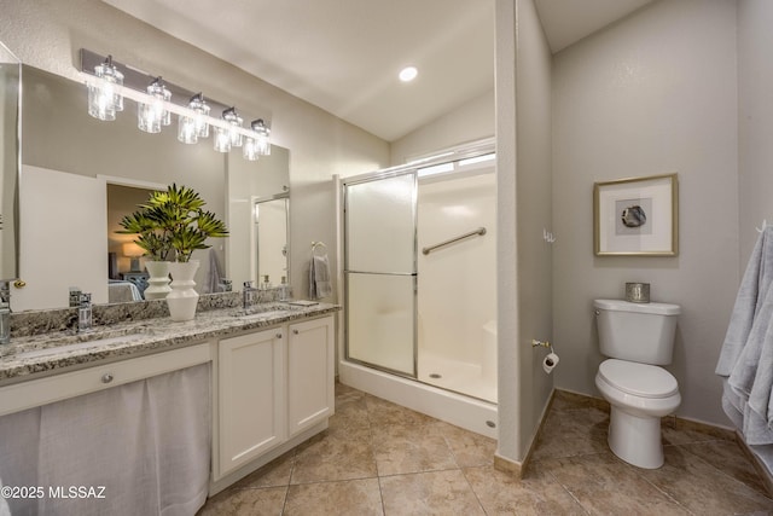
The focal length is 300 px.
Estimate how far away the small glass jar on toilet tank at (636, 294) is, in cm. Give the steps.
Endpoints: (625, 292), (650, 292)
True size ≈ 16.9 cm
Apparent size = 650 - 625 = 25 px
Distance = focal length * true size / apparent size = 300 * 16.9 / 25 = 202.8 cm
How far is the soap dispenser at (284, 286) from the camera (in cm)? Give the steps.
Endpoints: (283, 275), (286, 301)
True size ≈ 19.2 cm
Apparent size = sqrt((286 - 283)^2 + (301 - 275)^2) = 26 px
Distance = focal length * true size / apparent size = 300 * 19.2 / 26 = 221.5 cm
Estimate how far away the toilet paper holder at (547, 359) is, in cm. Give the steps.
Endpoints: (535, 339), (551, 373)
True size ≈ 22.2 cm
Apparent size = sqrt((551 - 535)^2 + (373 - 339)^2) = 38 px
Distance = focal length * true size / apparent size = 300 * 22.2 / 38 = 175.3 cm
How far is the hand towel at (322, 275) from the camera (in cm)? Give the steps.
Endpoints: (320, 256), (321, 299)
True size ≈ 35.7 cm
Apparent size = sqrt((321 - 320)^2 + (299 - 256)^2) = 43 px
Distance = focal length * true size / apparent size = 300 * 35.7 / 43 = 249.1 cm
